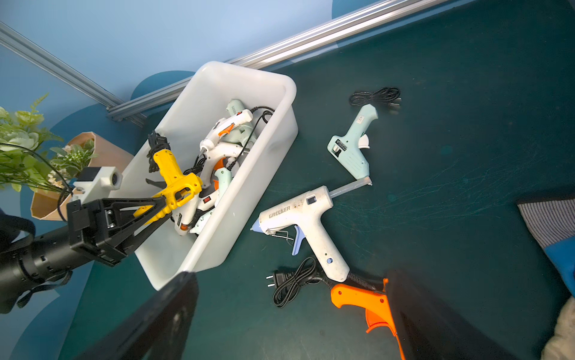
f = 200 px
* **approach-axis distance from the fingertips to the blue trigger at x=300, y=235:** 217 mm
* **forward fingertip travel left to the storage box at x=168, y=254:** 196 mm
* **sideways offset of the blue trigger at x=300, y=235 from fingertips:** Right: 21 mm
